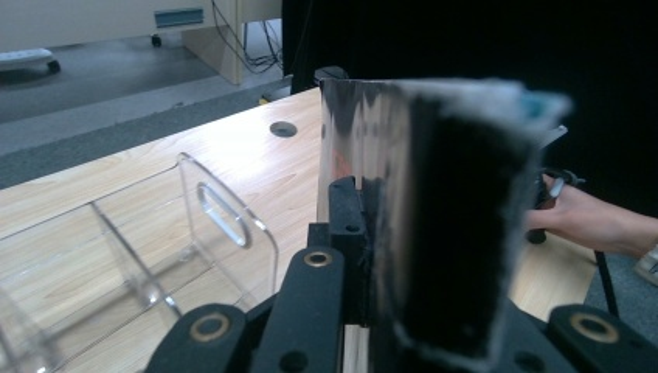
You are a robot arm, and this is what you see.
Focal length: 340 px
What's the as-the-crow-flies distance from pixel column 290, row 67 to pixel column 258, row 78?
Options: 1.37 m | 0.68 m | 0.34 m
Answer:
0.34 m
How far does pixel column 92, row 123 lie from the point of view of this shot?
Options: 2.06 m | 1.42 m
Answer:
1.42 m
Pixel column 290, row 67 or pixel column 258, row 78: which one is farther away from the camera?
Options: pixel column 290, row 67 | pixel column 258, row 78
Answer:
pixel column 258, row 78
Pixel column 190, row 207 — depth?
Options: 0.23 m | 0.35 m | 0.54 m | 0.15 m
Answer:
0.35 m
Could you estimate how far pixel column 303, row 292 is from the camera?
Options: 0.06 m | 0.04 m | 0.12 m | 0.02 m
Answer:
0.06 m
